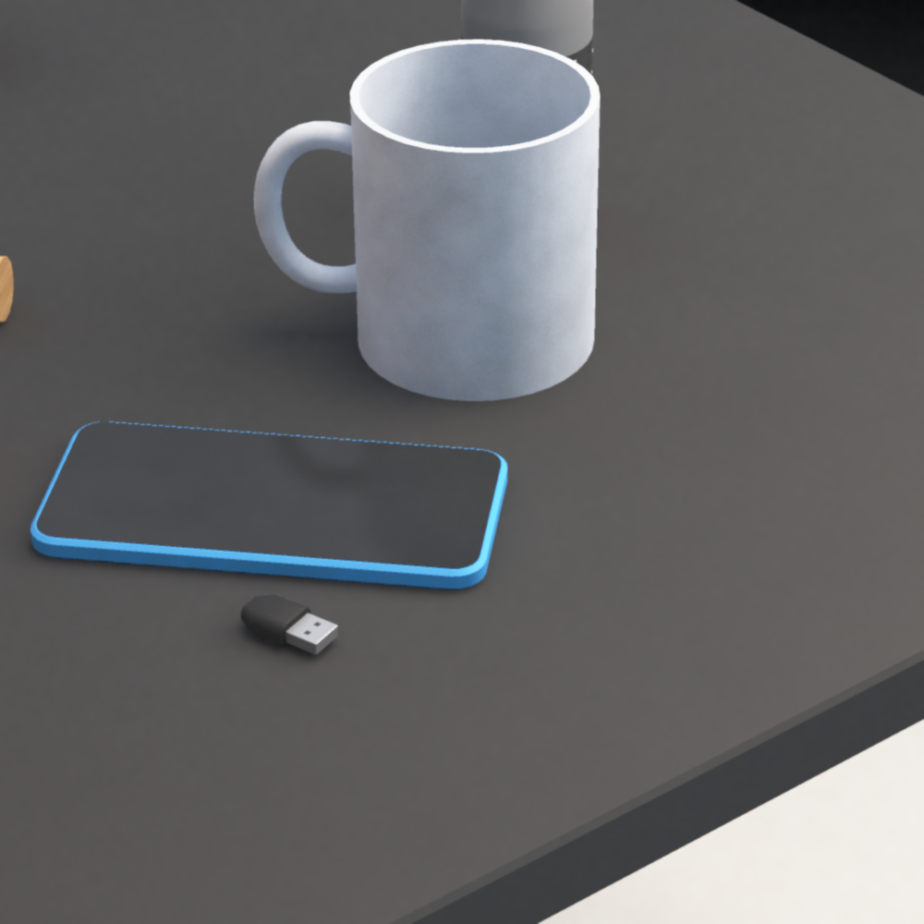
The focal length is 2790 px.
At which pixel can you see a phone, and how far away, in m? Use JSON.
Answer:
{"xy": [273, 504], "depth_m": 0.946}

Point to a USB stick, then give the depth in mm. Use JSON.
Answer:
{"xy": [286, 623], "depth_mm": 890}

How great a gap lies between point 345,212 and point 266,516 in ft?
0.743

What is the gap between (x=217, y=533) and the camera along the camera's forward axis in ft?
3.059

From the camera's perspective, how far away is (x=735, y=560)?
0.932 m

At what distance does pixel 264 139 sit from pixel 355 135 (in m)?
0.203

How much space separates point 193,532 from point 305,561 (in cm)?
4.1

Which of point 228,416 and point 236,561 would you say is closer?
point 236,561

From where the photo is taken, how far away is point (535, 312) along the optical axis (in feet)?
3.279

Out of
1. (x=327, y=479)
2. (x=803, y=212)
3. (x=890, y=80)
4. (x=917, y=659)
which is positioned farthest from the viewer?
(x=890, y=80)

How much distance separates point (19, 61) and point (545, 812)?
553mm

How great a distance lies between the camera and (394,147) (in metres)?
0.967

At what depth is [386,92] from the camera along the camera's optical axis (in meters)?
1.022

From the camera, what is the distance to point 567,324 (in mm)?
1013

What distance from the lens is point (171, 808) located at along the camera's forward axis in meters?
0.830

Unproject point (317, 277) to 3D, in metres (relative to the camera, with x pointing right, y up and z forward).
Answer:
(-0.054, 0.068, 1.035)

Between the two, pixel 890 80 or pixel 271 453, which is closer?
pixel 271 453

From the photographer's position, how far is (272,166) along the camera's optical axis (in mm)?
1009

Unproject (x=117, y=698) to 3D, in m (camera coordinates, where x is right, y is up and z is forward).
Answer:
(-0.108, -0.074, 0.874)
